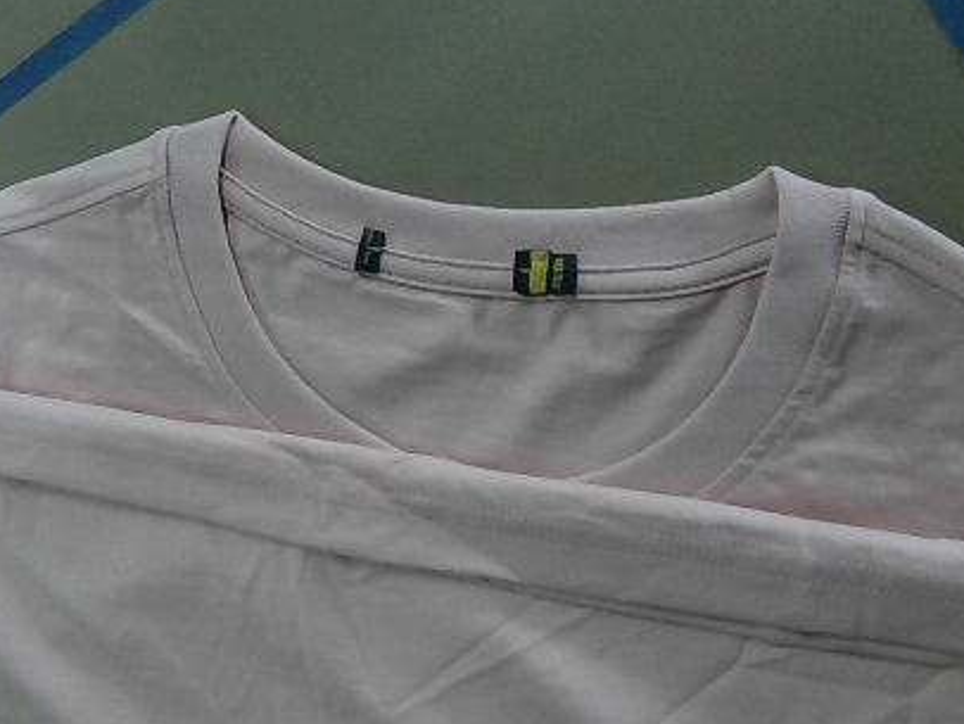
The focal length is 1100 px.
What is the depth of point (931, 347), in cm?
26.9
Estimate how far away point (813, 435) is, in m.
0.277
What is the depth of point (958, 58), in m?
0.268
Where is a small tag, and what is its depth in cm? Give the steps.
Location: (540, 274)
Edge pixels: (514, 272), (575, 272)
Apparent size = 575 − 514 = 61 px
Physical size ≈ 1.7 cm
Depth = focal length × physical size ÷ apparent size = 1100 × 1.7 ÷ 61 = 30.7 cm
